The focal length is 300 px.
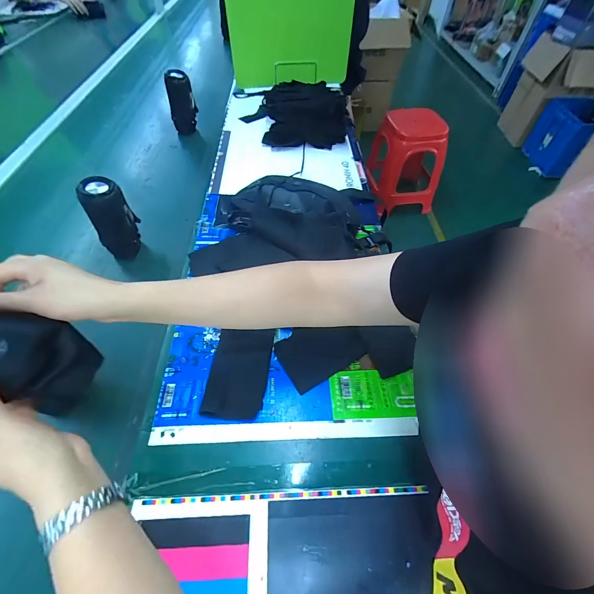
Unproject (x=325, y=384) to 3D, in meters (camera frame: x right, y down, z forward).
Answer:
(0.042, 0.127, 0.434)

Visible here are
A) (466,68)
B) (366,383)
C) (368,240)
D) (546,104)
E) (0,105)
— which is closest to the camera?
(366,383)

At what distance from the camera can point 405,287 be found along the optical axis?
0.303 meters

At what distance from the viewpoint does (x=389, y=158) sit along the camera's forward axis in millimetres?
1510

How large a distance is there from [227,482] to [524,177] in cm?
212.6

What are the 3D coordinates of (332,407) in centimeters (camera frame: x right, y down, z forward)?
(4.9, 15.3, 41.5)

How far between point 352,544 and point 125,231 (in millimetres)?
586

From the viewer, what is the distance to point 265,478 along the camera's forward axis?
363 mm

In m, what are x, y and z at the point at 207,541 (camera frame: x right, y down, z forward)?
(-0.097, 0.266, 0.326)

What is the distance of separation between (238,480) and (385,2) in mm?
2025

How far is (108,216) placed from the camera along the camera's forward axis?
1.695ft

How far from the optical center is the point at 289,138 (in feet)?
2.746

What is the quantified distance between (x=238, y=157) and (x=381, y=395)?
36.68 inches

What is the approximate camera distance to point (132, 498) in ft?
1.146

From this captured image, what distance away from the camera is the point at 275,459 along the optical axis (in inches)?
14.78

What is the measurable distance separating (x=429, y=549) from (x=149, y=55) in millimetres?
1705

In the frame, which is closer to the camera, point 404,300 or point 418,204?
point 404,300

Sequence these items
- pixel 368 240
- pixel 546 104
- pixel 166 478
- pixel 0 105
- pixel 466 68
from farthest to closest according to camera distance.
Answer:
pixel 466 68, pixel 546 104, pixel 0 105, pixel 368 240, pixel 166 478

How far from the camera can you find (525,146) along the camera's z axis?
1699 mm

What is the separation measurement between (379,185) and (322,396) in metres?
1.461

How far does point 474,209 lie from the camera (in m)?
1.818

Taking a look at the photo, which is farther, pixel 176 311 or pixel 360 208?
pixel 360 208

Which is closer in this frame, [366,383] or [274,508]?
[274,508]
